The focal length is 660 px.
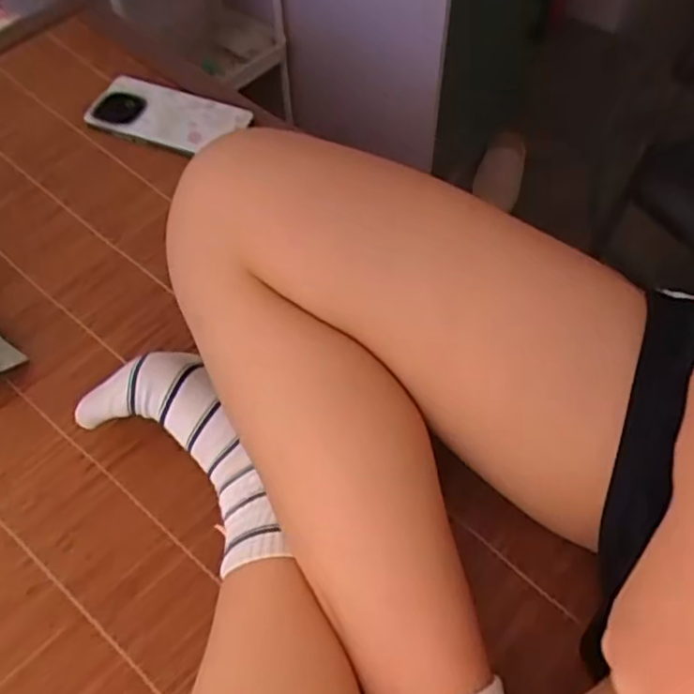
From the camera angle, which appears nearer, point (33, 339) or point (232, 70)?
point (33, 339)

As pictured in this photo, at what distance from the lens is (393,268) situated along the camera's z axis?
40.2 centimetres

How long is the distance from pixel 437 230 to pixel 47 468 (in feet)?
1.12

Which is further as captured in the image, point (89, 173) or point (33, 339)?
point (89, 173)

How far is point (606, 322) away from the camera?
1.293 feet

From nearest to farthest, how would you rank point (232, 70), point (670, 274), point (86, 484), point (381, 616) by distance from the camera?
point (381, 616), point (86, 484), point (670, 274), point (232, 70)

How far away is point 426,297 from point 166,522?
258mm

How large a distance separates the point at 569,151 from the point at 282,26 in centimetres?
64.4

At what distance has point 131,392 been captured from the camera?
47.5 cm

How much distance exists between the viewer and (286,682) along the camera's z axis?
0.36 metres

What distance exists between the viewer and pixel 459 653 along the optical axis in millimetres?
384

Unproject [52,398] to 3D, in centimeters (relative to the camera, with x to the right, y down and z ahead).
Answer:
(-23.6, 4.1, 52.8)

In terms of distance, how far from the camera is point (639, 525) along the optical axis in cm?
44.0

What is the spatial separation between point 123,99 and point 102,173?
9.4 centimetres

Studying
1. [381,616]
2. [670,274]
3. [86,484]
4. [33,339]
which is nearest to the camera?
[381,616]

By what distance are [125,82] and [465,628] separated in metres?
0.62

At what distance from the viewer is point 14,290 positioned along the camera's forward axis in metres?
0.58

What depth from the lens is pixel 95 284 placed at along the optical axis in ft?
1.91

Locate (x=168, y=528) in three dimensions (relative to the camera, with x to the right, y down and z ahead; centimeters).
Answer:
(-13.2, 13.4, 48.7)

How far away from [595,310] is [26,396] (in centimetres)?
43.2

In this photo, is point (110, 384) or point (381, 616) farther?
point (110, 384)

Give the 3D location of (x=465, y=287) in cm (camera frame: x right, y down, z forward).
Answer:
(7.2, -3.6, 40.2)

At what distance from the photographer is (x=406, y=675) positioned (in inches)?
14.82
